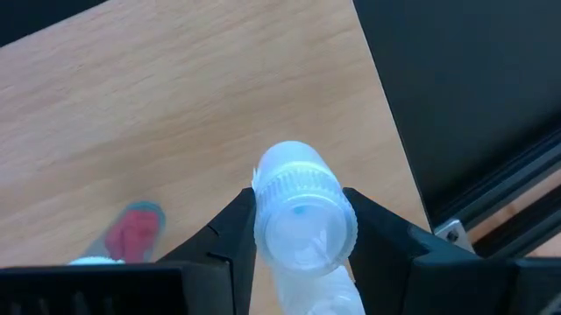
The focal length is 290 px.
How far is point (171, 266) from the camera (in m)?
0.039
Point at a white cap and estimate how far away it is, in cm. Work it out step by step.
Position in the image: (307, 218)
Edge pixels: (257, 210), (350, 206)
Size in the image = √((350 − 257)² + (210 − 206)²) = 93 px
Real size ≈ 2.8 cm
Depth = focal length × real size ÷ size in the image = 290 × 2.8 ÷ 93 = 8.7 cm
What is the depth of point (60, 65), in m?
0.127
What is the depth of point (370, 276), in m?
0.079
